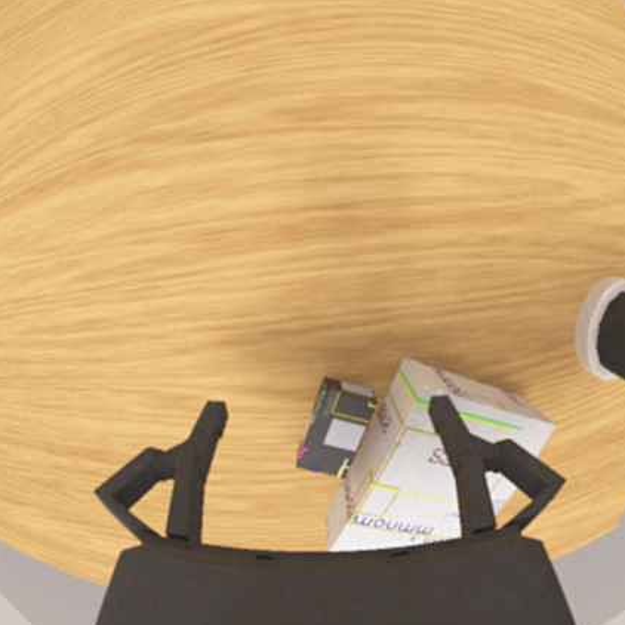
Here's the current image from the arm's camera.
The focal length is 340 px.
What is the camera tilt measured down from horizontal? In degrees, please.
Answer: 78
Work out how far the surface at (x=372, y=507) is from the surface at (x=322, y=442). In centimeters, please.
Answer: 5.8
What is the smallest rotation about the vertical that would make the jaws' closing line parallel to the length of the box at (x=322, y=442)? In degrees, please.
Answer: 71
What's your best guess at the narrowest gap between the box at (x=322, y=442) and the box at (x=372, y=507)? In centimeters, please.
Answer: 0.8
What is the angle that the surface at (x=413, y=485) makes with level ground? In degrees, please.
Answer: 0
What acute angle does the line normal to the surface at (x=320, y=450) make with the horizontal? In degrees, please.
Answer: 90
